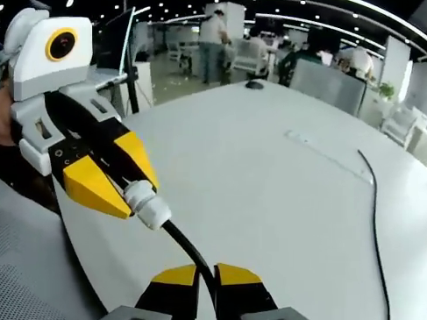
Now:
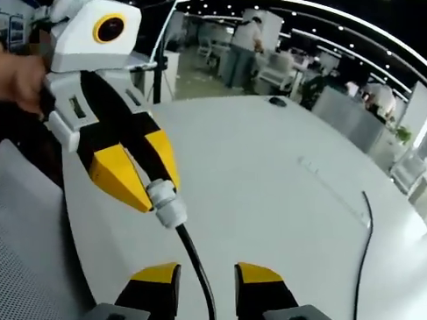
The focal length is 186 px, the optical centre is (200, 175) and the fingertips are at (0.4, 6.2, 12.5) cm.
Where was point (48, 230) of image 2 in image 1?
[54, 257]
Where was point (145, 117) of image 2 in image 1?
[113, 122]
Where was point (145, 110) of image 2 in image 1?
[113, 115]
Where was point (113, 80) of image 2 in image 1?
[76, 94]
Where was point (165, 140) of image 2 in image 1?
[137, 141]
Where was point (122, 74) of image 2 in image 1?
[85, 86]
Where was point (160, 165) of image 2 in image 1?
[134, 166]
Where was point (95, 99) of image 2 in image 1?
[59, 117]
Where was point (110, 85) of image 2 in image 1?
[73, 99]
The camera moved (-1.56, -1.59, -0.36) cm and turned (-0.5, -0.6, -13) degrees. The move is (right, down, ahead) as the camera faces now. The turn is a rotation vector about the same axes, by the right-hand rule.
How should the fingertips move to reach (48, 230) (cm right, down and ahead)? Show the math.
Match in image 1: (54, 257)
Lens distortion: too large to triangulate
Depth ≈ 21.6 cm
Right of the camera ≈ -24.5 cm
Down from the camera ≈ 8.9 cm
From the fingertips = (right, down, depth) − fingertips = (-24.5, 8.9, 21.6) − (0.4, 6.2, 12.5) = (-24.9, 2.7, 9.1) cm
Between the fingers? no
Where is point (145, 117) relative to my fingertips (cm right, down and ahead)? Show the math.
Match in image 1: (113, 122)
Lens distortion: too large to triangulate
Depth ≈ 14.3 cm
Right of the camera ≈ -4.5 cm
Down from the camera ≈ -4.8 cm
From the fingertips = (right, down, depth) − fingertips = (-4.5, -4.8, 14.3) − (0.4, 6.2, 12.5) = (-4.9, -11.0, 1.8) cm
Between the fingers? no
